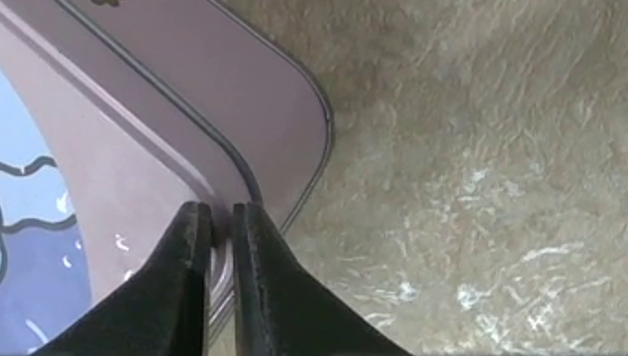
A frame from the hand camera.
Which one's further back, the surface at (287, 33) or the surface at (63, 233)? The surface at (287, 33).
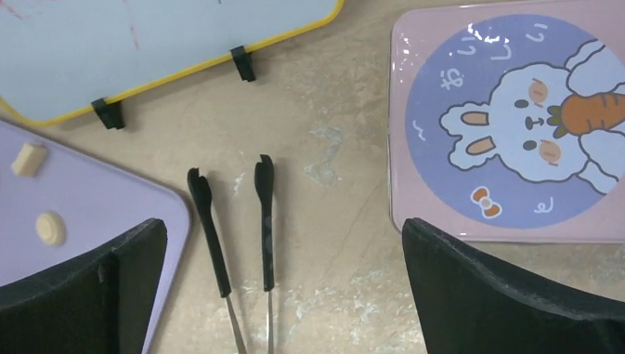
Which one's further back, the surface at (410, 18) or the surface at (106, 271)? The surface at (410, 18).
